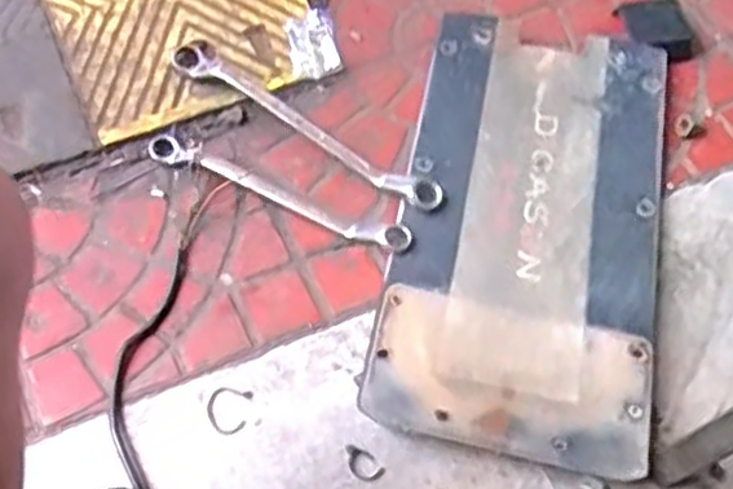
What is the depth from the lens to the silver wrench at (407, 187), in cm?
82.0
